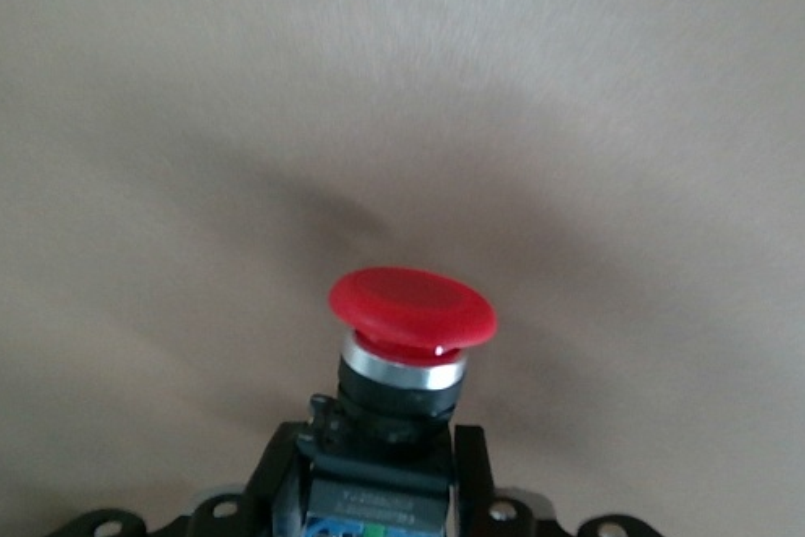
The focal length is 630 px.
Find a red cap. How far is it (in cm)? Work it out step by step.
Location: (413, 315)
Edge pixels: (329, 295), (490, 336)
Apparent size = sqrt((490 - 329)^2 + (336 - 295)^2) = 166 px
Real size ≈ 3.9 cm
Distance from the camera = focal length * real size / apparent size = 630 * 3.9 / 166 = 14.8 cm
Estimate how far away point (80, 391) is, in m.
0.20
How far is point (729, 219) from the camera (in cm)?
17.8
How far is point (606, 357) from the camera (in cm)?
18.9
